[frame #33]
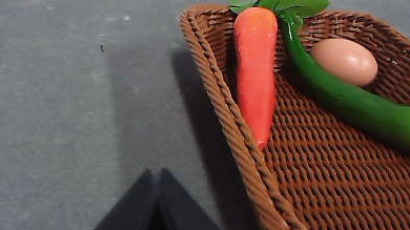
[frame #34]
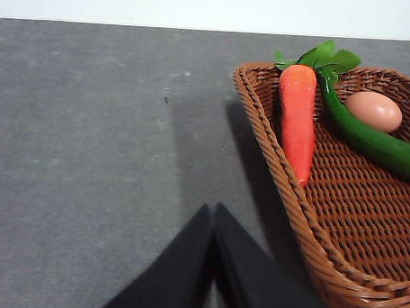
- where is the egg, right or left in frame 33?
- right
